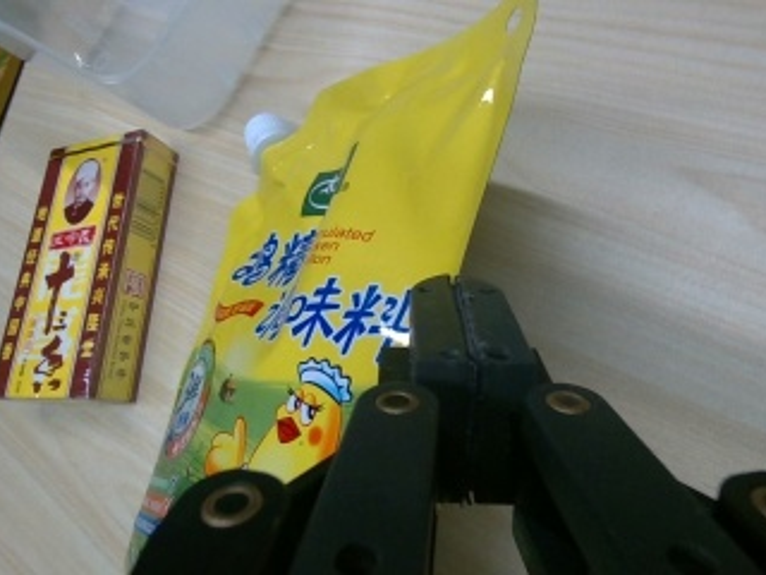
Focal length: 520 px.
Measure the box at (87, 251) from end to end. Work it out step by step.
True size ~ 11.8 cm
Opposite edges: (62, 399), (107, 139)
Size in pixels = sqrt((107 - 62)**2 + (399 - 139)**2) = 264 px
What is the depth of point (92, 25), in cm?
30.8
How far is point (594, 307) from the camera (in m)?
0.168
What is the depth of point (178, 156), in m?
0.254
